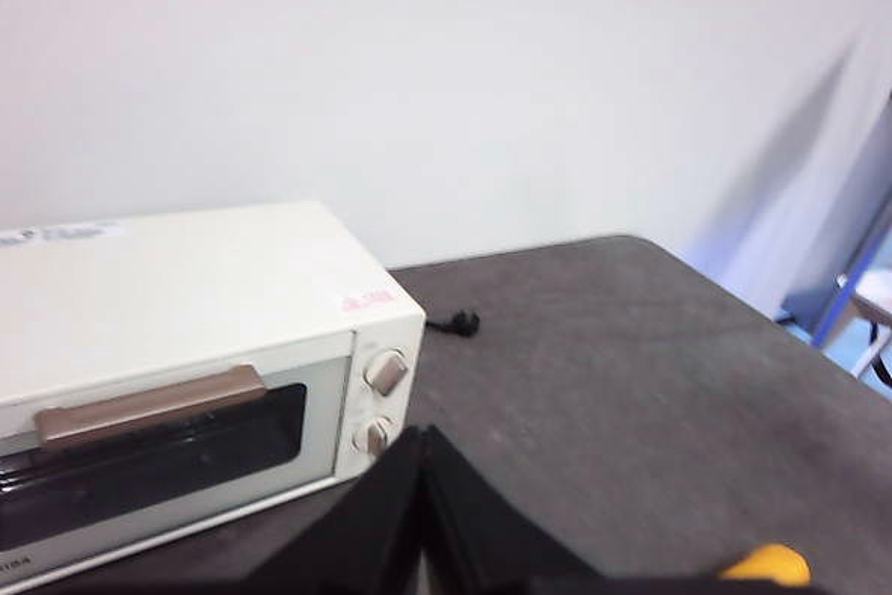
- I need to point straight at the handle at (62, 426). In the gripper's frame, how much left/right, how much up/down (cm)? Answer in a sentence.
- It's 21.0 cm left and 13.3 cm down in the gripper's frame.
